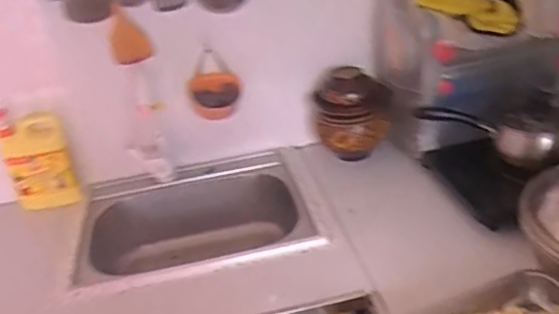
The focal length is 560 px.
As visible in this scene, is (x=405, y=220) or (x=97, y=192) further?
(x=97, y=192)

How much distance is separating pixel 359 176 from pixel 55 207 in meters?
0.750

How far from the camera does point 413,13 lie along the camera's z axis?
1.184m

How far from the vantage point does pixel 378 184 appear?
4.130ft

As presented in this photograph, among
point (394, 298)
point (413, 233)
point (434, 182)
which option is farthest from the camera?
point (434, 182)

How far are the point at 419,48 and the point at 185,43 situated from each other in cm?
53.7

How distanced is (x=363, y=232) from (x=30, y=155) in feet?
2.638

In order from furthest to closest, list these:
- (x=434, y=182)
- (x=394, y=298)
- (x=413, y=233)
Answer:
(x=434, y=182) → (x=413, y=233) → (x=394, y=298)

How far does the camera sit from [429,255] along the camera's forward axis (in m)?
1.089

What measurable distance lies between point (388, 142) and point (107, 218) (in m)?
0.701

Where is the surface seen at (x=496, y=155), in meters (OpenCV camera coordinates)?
(0.454, -0.004, 1.179)

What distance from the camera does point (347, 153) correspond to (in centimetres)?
139.2

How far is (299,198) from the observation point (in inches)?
48.86

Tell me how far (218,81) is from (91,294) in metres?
0.562

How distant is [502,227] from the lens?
111.8cm

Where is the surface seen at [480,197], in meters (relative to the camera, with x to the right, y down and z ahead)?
(0.414, 0.082, 1.164)

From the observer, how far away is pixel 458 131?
1249 mm

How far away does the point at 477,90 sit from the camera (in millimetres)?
1248

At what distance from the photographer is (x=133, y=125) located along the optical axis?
1.240 metres

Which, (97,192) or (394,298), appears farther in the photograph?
(97,192)

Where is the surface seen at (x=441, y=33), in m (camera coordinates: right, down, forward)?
(0.337, -0.256, 1.175)

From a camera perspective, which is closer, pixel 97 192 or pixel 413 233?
pixel 413 233

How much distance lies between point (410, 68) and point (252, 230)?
599mm
